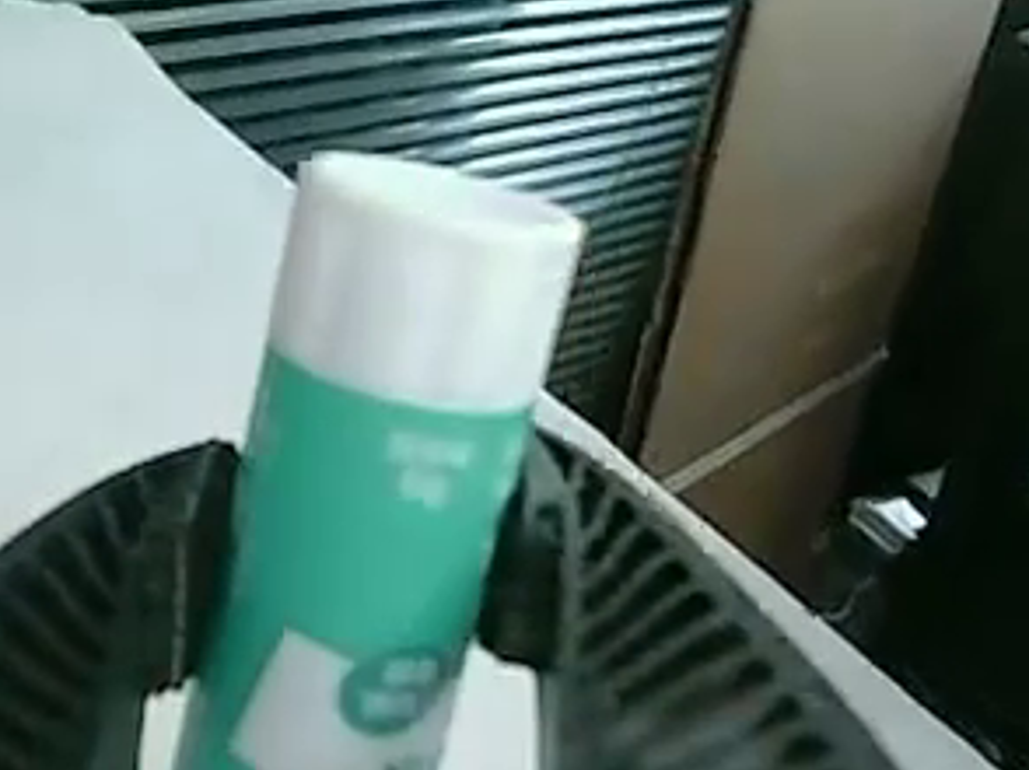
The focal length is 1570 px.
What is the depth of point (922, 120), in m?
1.49
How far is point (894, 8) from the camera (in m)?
1.34
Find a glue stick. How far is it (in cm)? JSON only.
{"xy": [379, 565], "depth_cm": 12.1}
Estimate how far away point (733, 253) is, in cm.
130.6
